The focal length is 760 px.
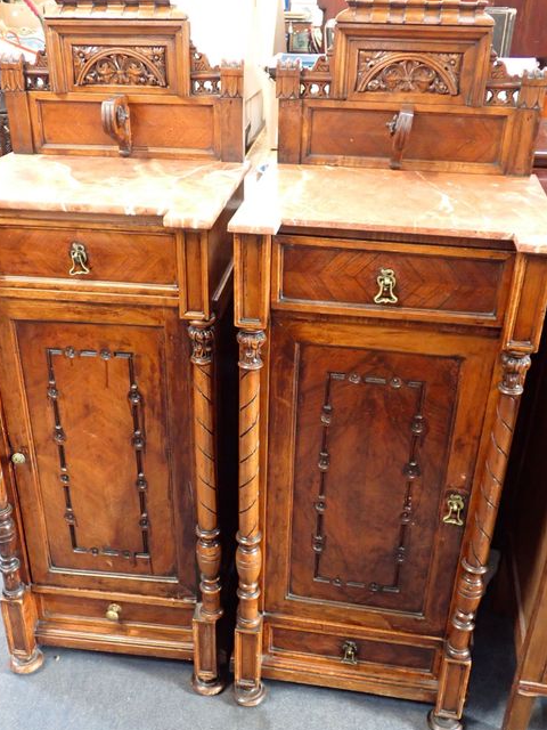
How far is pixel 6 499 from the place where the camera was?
5.56 ft

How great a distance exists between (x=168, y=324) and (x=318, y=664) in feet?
2.96

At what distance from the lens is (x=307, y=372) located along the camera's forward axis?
1.52m

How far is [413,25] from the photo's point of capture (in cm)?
155

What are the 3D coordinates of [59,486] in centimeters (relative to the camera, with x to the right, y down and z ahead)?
(-49, 28, 172)

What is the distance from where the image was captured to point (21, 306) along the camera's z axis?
1.53 meters

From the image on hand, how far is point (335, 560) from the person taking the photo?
168 centimetres

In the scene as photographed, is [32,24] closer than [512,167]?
No

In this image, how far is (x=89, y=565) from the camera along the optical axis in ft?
5.88

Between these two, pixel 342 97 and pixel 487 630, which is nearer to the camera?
pixel 342 97

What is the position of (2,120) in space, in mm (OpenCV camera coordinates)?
(-1173, -1057, 3311)

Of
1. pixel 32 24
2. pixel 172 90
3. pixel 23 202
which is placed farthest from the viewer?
pixel 32 24

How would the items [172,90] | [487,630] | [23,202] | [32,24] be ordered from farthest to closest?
[32,24] > [487,630] > [172,90] > [23,202]

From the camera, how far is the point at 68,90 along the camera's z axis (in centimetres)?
170

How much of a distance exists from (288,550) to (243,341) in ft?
1.75

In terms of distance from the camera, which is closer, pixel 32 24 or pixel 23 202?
pixel 23 202

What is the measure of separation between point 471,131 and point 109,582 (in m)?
1.30

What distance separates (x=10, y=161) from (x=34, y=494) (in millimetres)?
750

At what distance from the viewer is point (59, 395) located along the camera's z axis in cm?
162

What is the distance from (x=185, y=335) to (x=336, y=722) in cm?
97

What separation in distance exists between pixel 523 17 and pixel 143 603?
257cm

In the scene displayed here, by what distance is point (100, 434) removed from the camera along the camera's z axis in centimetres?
165

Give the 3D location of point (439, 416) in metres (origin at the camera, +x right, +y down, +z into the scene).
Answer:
(0.33, 0.10, 1.50)
